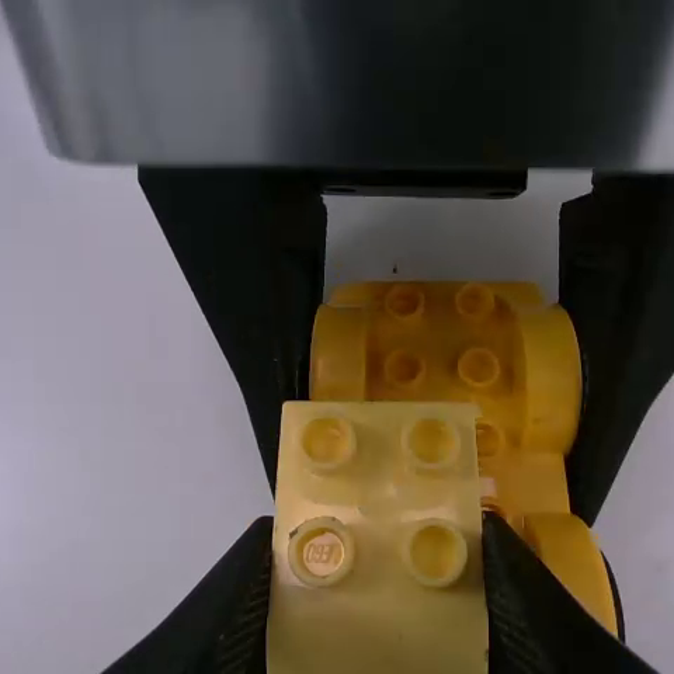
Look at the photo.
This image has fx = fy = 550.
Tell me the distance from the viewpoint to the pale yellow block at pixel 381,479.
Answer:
About 3.4 in.
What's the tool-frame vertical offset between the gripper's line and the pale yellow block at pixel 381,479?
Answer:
Up by 0.6 in.
